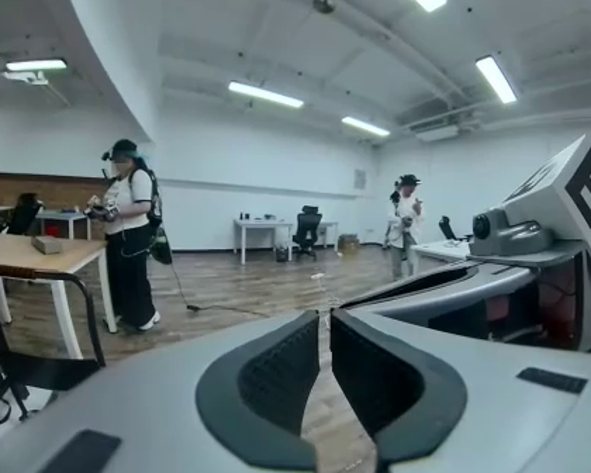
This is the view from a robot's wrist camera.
the surface at (225, 187) range from camera (m):
4.3
greater camera distance (the surface at (360, 124), the surface at (287, 134)):
surface at (287, 134)
dist the surface at (481, 124) to the surface at (304, 31) (m):
3.4
camera range to the surface at (245, 89) (m):
2.7
camera depth of the surface at (304, 31) (m):
2.1
the surface at (481, 124) depth value (m):
2.6
the surface at (324, 9) distance from lens (m):
1.2
est. distance the surface at (324, 9) to the surface at (225, 187) (m):
3.6
